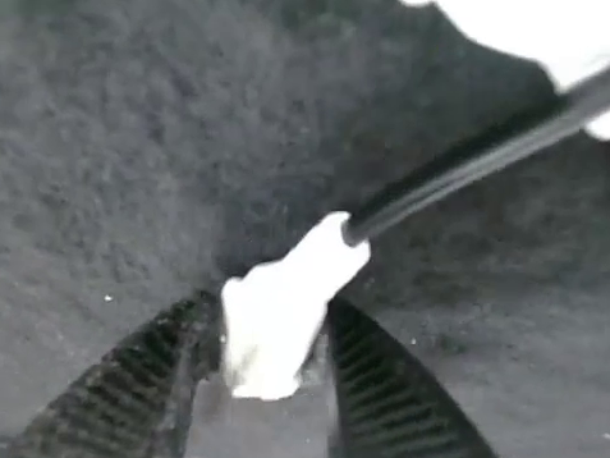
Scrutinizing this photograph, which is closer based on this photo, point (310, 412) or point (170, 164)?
point (170, 164)

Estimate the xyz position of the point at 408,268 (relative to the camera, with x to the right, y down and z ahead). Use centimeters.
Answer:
(2.0, 0.8, 11.5)

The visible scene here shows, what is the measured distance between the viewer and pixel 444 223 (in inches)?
4.08

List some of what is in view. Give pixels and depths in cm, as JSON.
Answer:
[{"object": "small white plug", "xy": [273, 319], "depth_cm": 11.3}]

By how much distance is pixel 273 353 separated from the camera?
116 millimetres

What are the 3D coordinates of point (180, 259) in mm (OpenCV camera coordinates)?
(-25, 6, 118)

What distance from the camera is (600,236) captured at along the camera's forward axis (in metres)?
0.104

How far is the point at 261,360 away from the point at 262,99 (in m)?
0.056

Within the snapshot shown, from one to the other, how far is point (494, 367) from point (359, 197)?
7.1 centimetres

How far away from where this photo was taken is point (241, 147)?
92 mm

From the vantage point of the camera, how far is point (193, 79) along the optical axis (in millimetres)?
82

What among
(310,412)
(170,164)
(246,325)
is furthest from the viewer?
(310,412)

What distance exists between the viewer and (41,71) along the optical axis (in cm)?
8.2

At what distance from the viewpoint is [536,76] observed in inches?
3.10

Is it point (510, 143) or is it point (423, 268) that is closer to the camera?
point (510, 143)

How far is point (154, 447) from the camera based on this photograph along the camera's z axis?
0.086 meters

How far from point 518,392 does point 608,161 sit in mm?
84

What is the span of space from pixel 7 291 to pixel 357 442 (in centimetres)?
9.2
